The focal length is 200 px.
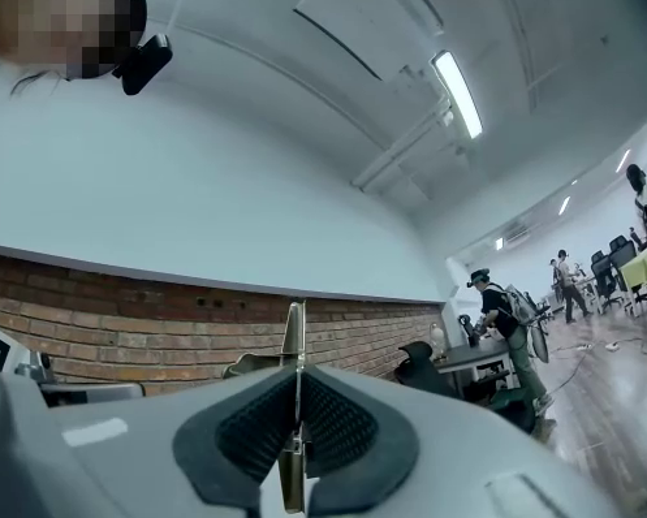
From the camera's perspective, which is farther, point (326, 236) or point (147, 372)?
point (326, 236)

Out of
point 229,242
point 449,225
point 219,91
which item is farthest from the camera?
point 449,225

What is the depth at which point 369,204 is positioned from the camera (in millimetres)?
2317

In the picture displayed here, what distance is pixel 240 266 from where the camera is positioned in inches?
32.09

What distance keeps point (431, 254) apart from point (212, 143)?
339.0 cm

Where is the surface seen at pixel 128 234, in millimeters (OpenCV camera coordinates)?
(-728, -101, 535)

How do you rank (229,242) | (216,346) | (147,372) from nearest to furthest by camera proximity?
(147,372), (216,346), (229,242)

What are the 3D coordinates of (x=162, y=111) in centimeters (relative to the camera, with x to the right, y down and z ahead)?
(-105.1, -103.0, 90.0)

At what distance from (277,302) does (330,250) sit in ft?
1.68

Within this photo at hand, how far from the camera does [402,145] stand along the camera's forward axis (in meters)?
1.96

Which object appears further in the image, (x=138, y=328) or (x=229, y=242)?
(x=229, y=242)

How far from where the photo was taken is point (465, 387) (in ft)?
7.33

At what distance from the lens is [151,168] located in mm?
713

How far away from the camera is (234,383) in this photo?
0.255ft

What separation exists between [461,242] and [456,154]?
133.6 centimetres

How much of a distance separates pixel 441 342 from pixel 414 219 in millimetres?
2309

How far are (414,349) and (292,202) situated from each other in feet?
4.35

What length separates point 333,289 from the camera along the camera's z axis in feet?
3.82

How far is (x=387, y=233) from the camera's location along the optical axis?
89.17 inches

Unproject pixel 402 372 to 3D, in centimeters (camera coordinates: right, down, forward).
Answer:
(55.5, 76.1, 119.5)

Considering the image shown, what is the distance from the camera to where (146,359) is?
1.620 feet

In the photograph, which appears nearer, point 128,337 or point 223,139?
point 128,337

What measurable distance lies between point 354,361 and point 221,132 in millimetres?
1849
